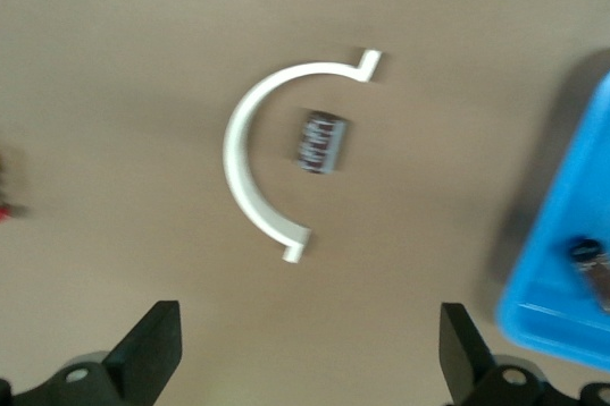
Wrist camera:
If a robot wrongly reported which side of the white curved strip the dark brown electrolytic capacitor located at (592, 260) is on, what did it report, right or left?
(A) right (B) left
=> B
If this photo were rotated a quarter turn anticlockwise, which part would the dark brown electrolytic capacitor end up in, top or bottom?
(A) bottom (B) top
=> B
